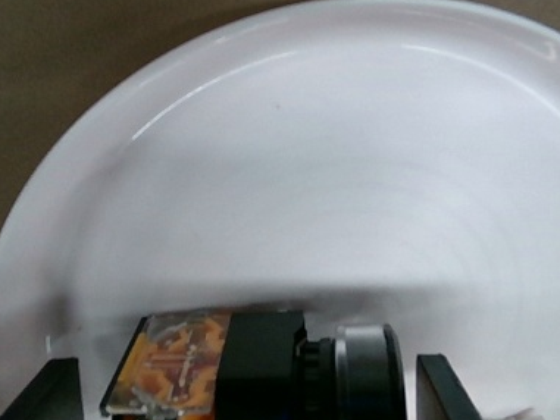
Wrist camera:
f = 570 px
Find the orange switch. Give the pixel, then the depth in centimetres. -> <230, 398>, 13.1 centimeters
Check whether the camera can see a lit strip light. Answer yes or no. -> No
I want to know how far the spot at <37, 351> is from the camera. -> 14.9 centimeters
